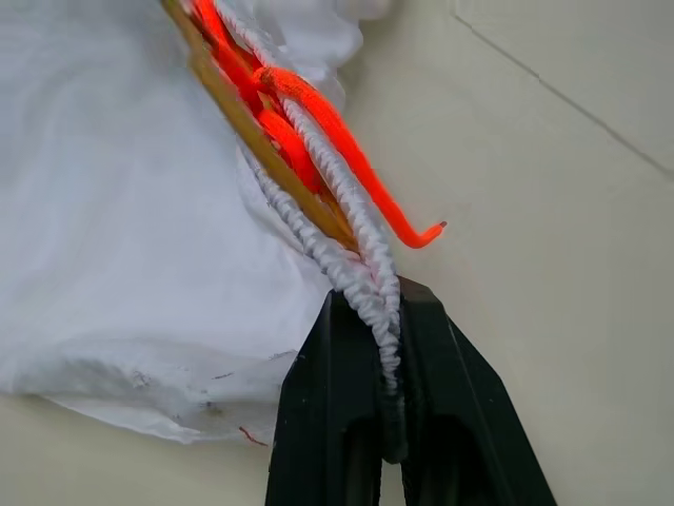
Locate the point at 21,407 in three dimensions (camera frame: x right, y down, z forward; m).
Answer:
(-0.133, 0.065, 0.174)

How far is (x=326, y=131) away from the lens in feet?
0.319

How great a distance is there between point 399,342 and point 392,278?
0.037ft

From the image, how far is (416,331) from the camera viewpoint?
0.066 m

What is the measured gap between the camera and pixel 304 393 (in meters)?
0.060

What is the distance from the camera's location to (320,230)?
0.276 ft

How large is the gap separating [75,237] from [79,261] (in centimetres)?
1.3

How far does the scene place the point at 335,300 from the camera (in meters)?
0.071

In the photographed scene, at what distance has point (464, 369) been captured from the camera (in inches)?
2.45

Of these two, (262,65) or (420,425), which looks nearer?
(420,425)

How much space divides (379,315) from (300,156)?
43 millimetres

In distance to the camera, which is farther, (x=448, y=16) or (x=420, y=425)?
(x=448, y=16)

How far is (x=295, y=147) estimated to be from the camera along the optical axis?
0.307 feet

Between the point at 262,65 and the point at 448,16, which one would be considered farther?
the point at 448,16

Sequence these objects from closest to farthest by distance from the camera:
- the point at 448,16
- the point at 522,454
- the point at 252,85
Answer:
the point at 522,454 < the point at 252,85 < the point at 448,16

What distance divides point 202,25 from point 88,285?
119mm

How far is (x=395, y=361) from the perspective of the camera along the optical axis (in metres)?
0.068

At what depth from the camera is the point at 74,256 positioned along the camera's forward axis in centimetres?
18.1

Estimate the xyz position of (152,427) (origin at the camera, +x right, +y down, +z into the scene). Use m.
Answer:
(-0.068, 0.065, 0.155)

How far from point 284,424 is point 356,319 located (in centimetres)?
1.9

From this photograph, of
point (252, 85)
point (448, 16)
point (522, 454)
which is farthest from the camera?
point (448, 16)

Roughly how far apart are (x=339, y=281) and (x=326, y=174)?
2.7cm

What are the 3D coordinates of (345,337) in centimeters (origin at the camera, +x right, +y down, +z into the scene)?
(0.2, 1.3, 6.5)
